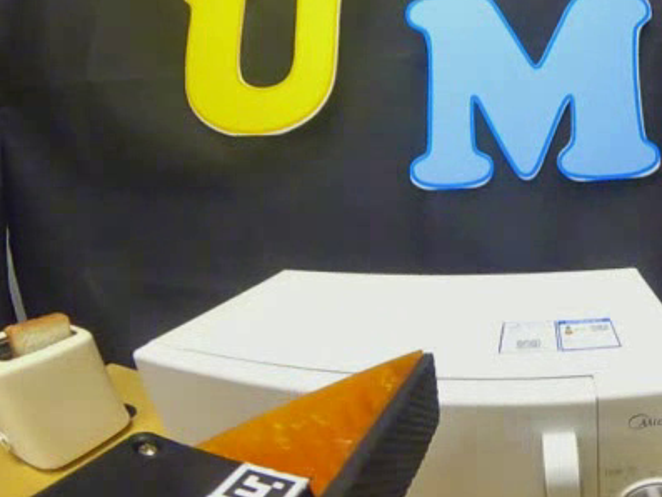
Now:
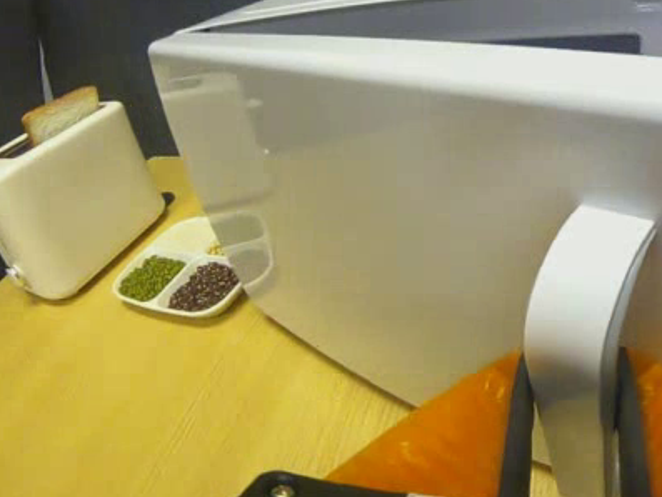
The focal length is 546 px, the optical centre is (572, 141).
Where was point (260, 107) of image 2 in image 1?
hidden
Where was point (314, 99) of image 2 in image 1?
hidden
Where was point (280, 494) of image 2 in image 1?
on the gripper
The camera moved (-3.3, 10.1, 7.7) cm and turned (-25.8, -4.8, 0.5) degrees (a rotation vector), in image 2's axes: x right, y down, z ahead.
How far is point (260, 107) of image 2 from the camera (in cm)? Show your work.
In image 1: hidden, so can't triangulate
Estimated depth: about 18.5 cm
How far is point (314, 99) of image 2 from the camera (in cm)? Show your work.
In image 1: hidden, so can't triangulate
Estimated depth: about 16.3 cm
